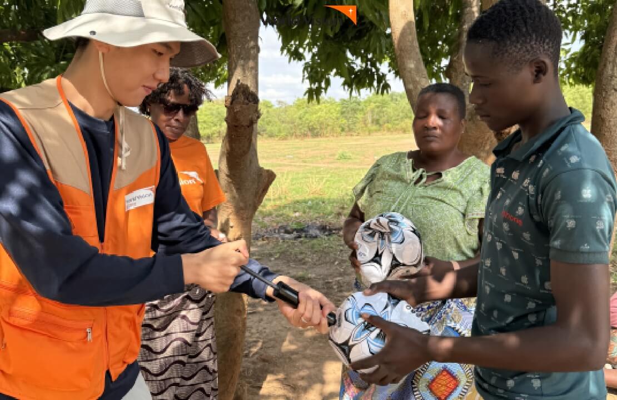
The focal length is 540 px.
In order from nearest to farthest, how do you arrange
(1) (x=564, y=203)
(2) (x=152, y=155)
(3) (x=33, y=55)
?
(1) (x=564, y=203) < (2) (x=152, y=155) < (3) (x=33, y=55)

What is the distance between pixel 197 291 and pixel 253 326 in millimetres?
2326

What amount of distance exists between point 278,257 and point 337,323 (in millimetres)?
5418

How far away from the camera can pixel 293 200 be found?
1138 cm

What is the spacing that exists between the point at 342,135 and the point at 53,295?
3212 cm

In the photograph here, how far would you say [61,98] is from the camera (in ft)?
5.09

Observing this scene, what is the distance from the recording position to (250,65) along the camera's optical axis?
3.22 meters

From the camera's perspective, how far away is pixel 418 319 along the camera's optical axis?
1.68 m

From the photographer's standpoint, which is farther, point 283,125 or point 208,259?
point 283,125

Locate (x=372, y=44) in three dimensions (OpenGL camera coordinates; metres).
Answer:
(0.55, 1.33, -4.59)

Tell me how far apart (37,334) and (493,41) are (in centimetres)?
145

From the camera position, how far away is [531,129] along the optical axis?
142 centimetres

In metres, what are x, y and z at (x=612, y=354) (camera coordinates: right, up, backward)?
(2.00, -1.02, -3.54)

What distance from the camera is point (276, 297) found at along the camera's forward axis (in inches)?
76.4

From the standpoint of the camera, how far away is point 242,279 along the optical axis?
6.68 ft

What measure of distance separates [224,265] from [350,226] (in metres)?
1.27

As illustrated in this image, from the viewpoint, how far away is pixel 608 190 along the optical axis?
1.20 meters

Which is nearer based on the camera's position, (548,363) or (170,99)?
(548,363)

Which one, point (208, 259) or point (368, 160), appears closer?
point (208, 259)

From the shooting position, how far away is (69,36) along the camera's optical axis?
1522mm

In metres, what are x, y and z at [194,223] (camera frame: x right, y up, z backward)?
(-0.43, -0.09, -2.04)

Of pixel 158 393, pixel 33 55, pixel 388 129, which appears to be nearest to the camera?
pixel 158 393

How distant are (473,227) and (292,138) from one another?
101ft
